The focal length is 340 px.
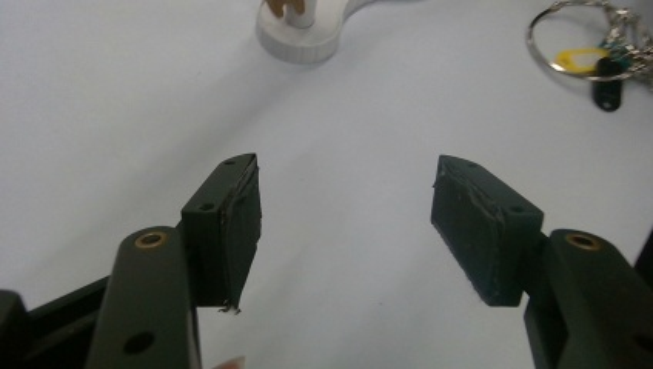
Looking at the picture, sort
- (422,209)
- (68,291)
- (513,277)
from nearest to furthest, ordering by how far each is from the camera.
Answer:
(513,277)
(68,291)
(422,209)

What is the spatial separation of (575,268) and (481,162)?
6.52 inches

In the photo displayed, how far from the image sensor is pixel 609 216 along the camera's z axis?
0.218m

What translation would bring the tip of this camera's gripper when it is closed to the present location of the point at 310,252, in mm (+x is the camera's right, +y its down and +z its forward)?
(-13, 41, 71)

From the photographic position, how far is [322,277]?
6.87 inches

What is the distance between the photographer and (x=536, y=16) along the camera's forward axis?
0.283 meters

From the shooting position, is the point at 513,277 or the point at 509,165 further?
the point at 509,165

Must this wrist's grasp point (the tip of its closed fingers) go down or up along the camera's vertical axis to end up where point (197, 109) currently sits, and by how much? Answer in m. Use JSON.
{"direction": "up", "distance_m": 0.040}

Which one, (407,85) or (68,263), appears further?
(407,85)

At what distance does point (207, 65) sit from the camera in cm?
21.4

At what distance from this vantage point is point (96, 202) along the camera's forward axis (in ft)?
0.564

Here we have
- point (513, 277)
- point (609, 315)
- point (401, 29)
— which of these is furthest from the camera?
point (401, 29)

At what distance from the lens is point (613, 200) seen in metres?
0.223

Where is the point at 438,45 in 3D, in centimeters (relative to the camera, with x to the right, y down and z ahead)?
(8.4, -10.6, 25.2)

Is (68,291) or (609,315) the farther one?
(68,291)

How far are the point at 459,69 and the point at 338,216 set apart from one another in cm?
14.9

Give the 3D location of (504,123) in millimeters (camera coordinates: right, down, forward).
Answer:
(125, -43, 233)

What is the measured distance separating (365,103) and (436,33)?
0.308ft

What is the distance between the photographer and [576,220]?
212 mm

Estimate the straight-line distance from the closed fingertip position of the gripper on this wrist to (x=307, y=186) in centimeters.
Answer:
8.7

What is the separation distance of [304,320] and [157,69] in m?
0.173

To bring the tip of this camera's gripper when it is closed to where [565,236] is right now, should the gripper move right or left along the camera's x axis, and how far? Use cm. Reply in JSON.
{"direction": "right", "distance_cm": 4.9}

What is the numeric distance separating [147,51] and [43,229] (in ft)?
0.394

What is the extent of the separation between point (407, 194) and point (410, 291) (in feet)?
0.183

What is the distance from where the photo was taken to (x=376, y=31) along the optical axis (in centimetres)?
24.8

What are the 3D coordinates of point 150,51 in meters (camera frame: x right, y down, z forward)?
(-0.112, -0.085, 0.211)

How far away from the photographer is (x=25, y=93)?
188 mm
